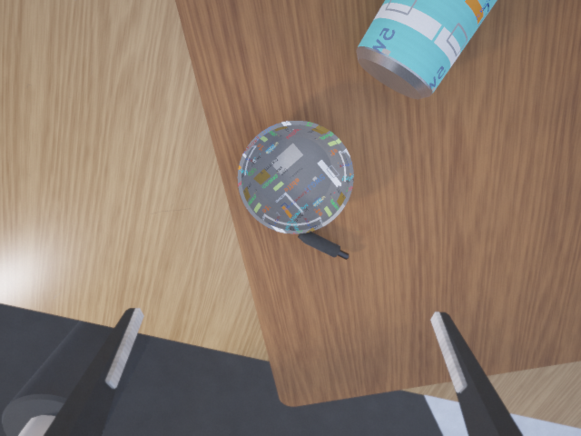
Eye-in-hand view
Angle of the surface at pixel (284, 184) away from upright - 90 degrees
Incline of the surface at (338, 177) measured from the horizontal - 48 degrees
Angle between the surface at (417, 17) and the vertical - 64 degrees
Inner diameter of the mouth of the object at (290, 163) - 8 cm
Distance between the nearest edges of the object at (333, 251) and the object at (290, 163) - 1 cm
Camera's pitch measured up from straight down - 22 degrees
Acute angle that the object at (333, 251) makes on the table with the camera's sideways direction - 29 degrees
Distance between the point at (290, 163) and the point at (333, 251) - 8 cm
